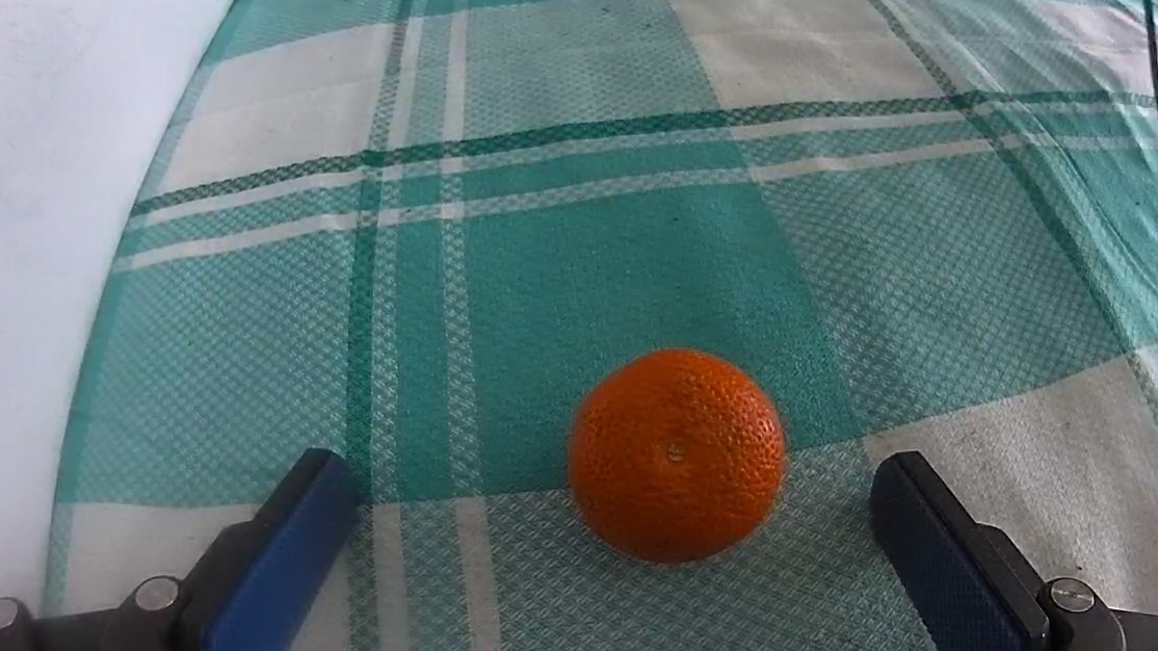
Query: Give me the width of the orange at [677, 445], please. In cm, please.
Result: ~3.3 centimeters.
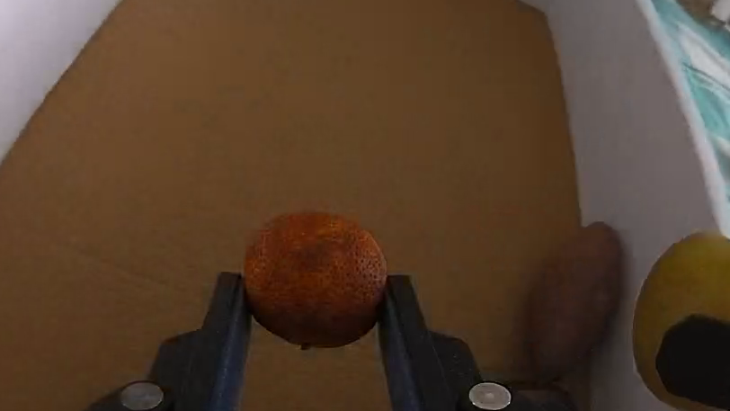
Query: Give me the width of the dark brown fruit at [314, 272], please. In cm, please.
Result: ~2.8 centimeters.
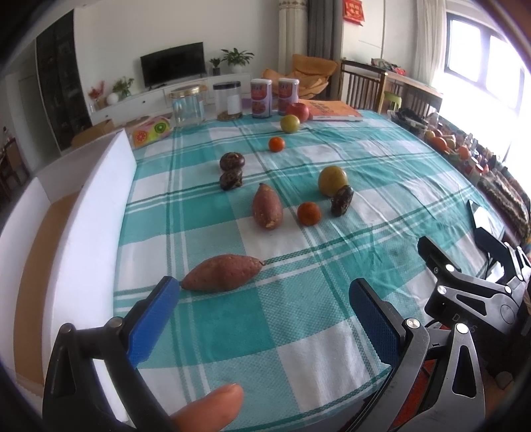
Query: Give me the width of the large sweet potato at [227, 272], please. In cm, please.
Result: ~3.7 centimeters.
